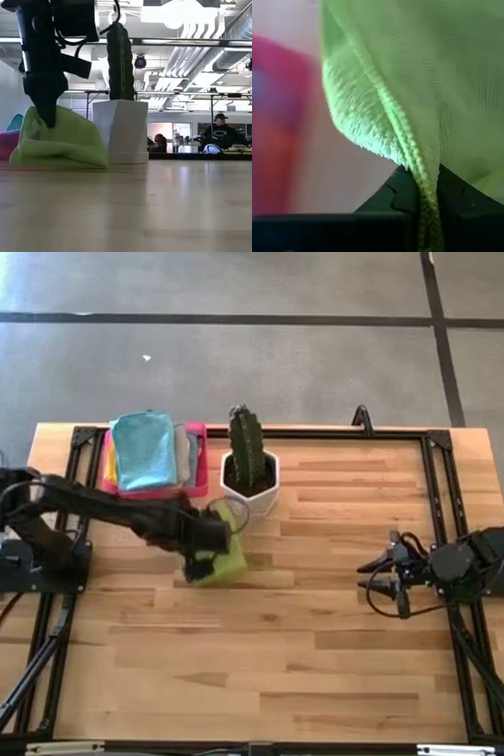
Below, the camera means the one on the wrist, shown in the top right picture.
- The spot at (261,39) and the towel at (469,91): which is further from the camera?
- The spot at (261,39)
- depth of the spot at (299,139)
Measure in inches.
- Approximately 8.9 in
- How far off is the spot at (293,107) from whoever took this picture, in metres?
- Approximately 0.221 m
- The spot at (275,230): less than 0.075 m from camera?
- Yep
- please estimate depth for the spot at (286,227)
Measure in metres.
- Approximately 0.036 m
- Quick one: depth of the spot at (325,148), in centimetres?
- Approximately 21.5 cm
